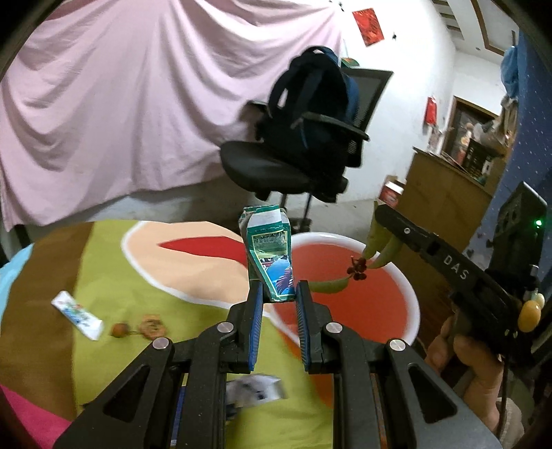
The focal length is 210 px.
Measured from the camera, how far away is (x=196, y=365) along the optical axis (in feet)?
0.177

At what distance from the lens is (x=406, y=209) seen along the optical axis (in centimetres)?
79.1

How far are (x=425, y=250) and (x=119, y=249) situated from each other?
30.8 cm

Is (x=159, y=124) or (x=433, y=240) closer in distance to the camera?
(x=433, y=240)

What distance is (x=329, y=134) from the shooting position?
55.5 centimetres

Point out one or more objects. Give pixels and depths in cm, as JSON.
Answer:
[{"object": "dark backpack", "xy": [323, 92], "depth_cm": 55.0}, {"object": "crushed green drink carton", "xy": [267, 255], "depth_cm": 13.0}, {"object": "crumpled white wrapper", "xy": [255, 390], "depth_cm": 10.3}, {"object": "small brown fruit", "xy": [119, 329], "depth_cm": 13.5}]

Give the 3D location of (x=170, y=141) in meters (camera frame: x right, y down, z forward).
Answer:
(-0.479, -0.411, 0.797)

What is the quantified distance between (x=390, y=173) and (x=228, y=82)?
79.77 inches

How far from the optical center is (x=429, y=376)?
0.044 metres

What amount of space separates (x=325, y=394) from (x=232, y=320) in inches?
5.37

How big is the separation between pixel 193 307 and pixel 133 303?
6.4cm

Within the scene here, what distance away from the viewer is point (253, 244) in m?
0.131

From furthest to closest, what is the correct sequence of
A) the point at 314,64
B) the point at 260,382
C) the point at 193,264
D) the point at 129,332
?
the point at 314,64, the point at 193,264, the point at 129,332, the point at 260,382

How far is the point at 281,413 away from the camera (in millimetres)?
121

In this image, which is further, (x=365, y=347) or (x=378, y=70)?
(x=378, y=70)

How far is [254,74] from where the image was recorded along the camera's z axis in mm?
823

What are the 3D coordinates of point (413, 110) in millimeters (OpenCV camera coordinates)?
(1536, -1383, 1725)

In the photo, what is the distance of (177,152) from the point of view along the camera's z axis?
0.846m
